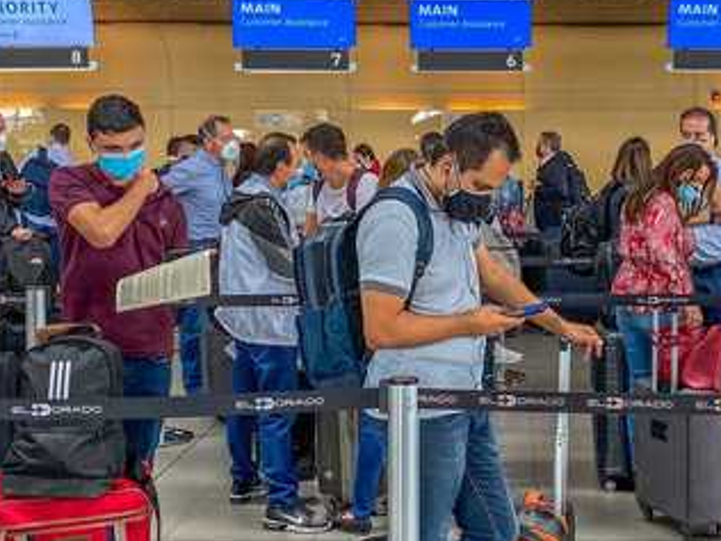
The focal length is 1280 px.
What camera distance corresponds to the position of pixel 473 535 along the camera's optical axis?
3660mm

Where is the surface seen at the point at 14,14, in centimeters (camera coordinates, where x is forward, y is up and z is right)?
(1098, 213, -284)

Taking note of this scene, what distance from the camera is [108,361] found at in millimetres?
4173

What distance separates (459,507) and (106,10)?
13175 millimetres

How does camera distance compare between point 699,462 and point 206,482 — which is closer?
point 699,462

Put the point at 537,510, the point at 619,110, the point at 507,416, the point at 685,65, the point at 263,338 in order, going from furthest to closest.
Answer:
the point at 619,110, the point at 685,65, the point at 507,416, the point at 263,338, the point at 537,510

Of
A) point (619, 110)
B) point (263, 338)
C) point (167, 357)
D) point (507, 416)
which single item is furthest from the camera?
point (619, 110)

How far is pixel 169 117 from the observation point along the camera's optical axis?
1685 centimetres

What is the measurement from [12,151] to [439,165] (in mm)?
14665

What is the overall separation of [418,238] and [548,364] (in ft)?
25.3

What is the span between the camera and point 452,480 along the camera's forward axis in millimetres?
3494

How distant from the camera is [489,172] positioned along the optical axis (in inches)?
137

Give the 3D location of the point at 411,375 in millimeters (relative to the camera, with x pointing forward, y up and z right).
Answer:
(3500, -283, 141)

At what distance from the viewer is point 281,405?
3478 mm

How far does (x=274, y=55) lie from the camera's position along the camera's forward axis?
11030 millimetres

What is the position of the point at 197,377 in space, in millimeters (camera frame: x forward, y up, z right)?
(8700, -699, -1058)

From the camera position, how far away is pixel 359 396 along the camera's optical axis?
335 cm

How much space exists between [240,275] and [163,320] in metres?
1.32

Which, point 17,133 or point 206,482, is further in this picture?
point 17,133

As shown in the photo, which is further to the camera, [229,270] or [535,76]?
[535,76]

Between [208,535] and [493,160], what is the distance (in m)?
3.08

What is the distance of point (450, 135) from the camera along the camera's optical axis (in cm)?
345

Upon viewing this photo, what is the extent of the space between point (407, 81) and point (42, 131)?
489 cm
